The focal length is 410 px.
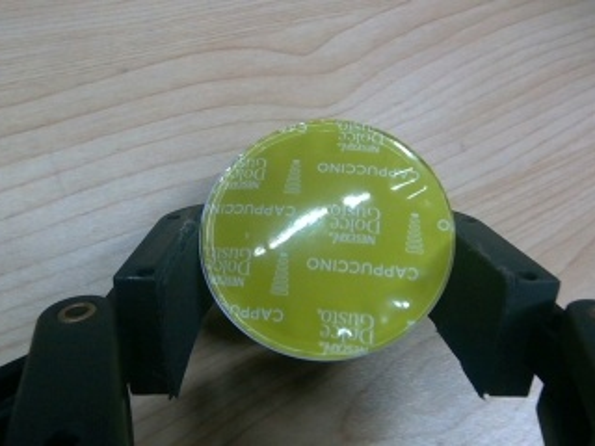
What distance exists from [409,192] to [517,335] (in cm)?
3.3

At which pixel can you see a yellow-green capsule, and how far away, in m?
(328,238), 0.080 m

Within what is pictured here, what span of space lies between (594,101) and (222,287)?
170 mm

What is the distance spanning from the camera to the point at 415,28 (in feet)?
0.548

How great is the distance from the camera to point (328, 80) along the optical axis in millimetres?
150

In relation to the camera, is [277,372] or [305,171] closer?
[305,171]

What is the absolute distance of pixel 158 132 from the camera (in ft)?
0.430

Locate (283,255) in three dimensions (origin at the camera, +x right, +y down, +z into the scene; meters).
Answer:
(-0.003, 0.006, 0.080)

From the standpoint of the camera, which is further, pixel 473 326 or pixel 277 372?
pixel 277 372

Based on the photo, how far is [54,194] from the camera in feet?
0.387

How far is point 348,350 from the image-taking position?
0.076 meters

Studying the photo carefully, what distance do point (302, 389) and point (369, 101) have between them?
0.101 metres

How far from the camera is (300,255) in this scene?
8.0 centimetres

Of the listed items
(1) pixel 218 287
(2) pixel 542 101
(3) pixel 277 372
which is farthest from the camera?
(2) pixel 542 101

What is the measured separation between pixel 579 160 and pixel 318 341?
0.133m

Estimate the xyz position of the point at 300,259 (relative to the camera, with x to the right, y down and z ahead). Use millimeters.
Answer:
(0, 7, 79)

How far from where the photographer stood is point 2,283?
10.6 cm

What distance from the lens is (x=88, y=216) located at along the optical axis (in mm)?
117
